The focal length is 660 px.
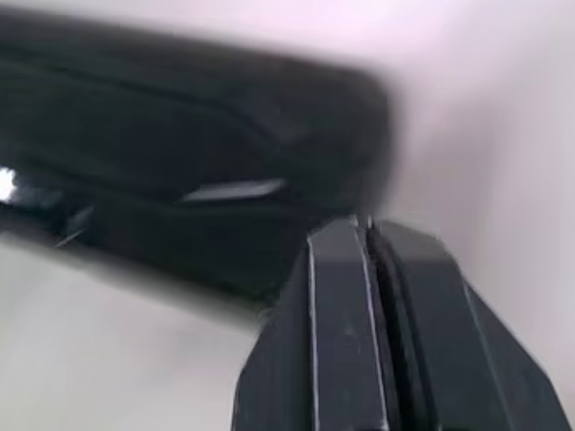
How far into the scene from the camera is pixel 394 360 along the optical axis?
0.066 meters

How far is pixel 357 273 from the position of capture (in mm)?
74

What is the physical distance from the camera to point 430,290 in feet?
0.236

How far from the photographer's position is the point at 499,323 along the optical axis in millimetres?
71

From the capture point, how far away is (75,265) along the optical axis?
180mm

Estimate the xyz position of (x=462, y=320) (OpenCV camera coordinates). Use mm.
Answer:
(18, 11, 69)

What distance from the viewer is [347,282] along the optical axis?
0.073 metres

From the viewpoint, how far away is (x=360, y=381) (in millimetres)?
62

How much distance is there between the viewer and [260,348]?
2.77 inches

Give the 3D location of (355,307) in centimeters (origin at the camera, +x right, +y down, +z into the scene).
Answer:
(0.7, 1.0, 6.9)

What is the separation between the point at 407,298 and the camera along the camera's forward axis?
0.230 feet

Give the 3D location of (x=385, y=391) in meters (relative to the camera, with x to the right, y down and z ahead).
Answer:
(0.009, 0.016, 0.062)
